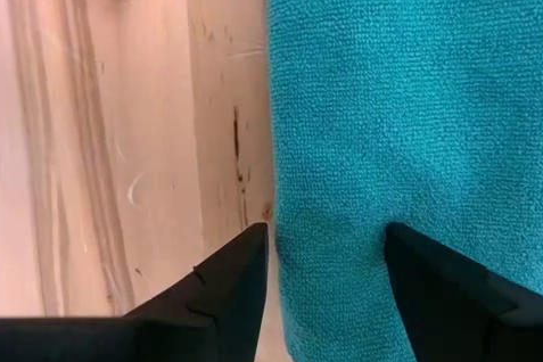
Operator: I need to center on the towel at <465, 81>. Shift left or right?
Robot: Right.
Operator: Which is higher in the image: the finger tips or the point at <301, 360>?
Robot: The finger tips.
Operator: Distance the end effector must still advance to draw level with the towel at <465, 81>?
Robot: 12 mm.
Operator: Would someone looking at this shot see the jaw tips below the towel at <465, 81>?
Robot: Yes.
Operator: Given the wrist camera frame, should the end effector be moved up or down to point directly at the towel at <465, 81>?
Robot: Up.
